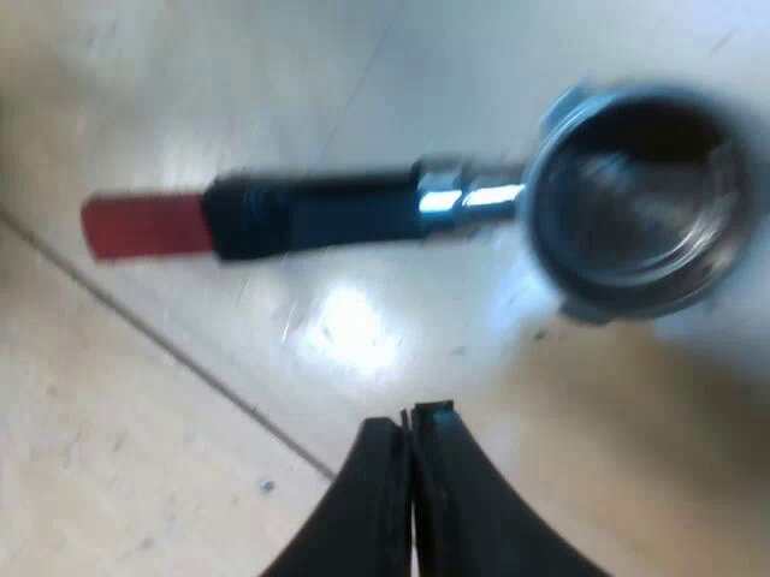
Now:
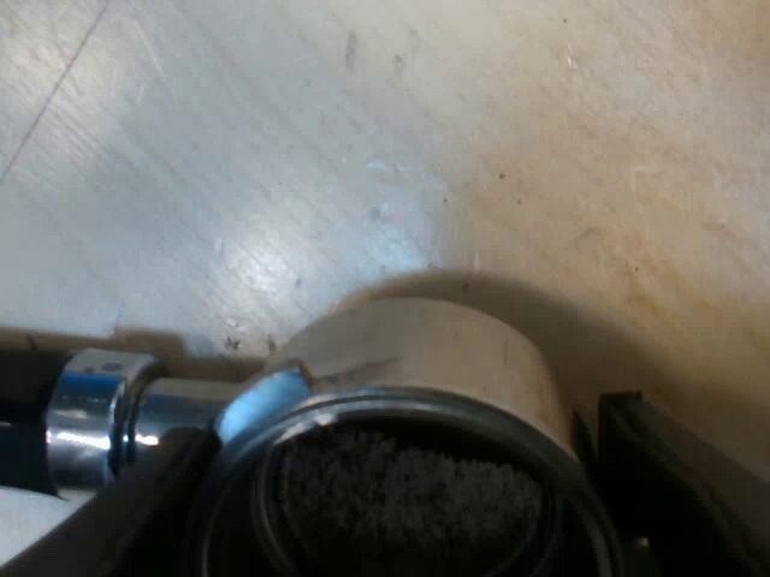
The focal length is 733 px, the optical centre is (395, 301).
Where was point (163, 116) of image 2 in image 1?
[443, 47]
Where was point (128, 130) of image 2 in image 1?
[424, 58]
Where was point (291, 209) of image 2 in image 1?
[519, 84]
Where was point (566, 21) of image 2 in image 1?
out of view
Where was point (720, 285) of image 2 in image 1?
out of view
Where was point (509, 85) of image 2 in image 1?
out of view
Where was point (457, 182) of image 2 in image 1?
[614, 50]
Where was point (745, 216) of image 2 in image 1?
out of view
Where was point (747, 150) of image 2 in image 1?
out of view
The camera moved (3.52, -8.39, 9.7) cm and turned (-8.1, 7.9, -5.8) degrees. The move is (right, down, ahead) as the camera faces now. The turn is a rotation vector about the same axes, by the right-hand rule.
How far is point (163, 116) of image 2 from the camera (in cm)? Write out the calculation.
Same point in image 1: (443, 47)
Lens distortion: small
With the camera's turn undone = (443, 47) rotated by (8.1, -7.9, 5.8) degrees = (374, -74)
Parallax in x = 374 - 163 = 211 px
Pixels from centre = 374 - 395 = -21 px
Depth = (focal length * move right - pixels from centre * move ahead) / parallax = (733 * 3.52 - (-21) * 9.7) / 211 = (2580.16 - (-203.7)) / 211 = 2783.86 / 211 = 13.2 cm
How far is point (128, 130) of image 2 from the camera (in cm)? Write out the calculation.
Same point in image 1: (424, 58)
Lens distortion: small
With the camera's turn undone = (424, 58) rotated by (8.1, -7.9, 5.8) degrees = (353, -65)
Parallax in x = 353 - 128 = 225 px
Pixels from centre = 353 - 395 = -42 px
Depth = (focal length * move right - pixels from centre * move ahead) / parallax = (733 * 3.52 - (-42) * 9.7) / 225 = (2580.16 - (-407.4)) / 225 = 2987.56 / 225 = 13.3 cm
